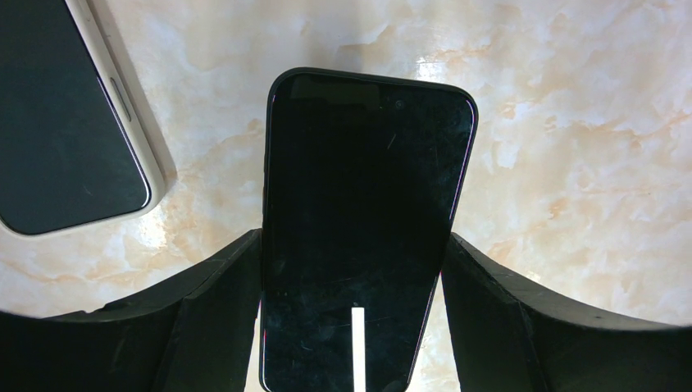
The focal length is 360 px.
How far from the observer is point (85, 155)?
0.159 meters

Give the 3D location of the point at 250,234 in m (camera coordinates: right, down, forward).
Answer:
(-0.037, 0.015, 0.138)

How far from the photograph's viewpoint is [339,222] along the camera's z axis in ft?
0.425

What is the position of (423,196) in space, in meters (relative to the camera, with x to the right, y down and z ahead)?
(0.028, 0.000, 0.129)

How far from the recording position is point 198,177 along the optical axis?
0.184m

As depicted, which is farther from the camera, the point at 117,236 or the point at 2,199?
the point at 117,236

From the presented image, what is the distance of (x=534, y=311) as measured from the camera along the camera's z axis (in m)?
0.071

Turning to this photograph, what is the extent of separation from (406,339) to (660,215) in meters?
0.218

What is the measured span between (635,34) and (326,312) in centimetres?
22.0

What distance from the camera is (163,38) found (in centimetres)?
15.8

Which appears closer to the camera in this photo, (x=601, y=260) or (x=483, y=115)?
(x=483, y=115)

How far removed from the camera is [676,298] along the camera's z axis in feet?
0.901

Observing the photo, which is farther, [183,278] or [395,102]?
[395,102]

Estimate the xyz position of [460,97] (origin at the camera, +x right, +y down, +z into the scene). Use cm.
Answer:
(3.9, -3.3, 11.9)

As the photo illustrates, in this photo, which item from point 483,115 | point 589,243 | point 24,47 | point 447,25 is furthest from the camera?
point 589,243

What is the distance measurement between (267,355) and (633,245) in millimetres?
260

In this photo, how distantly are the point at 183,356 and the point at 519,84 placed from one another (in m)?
0.198

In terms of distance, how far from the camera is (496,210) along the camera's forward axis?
0.718 ft

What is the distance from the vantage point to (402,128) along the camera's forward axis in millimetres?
120

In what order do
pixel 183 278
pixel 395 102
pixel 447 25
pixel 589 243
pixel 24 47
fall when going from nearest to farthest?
pixel 183 278, pixel 395 102, pixel 24 47, pixel 447 25, pixel 589 243

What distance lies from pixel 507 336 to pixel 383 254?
59 mm

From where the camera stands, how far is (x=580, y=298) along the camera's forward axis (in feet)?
0.852

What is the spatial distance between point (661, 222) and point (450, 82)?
19.4 centimetres
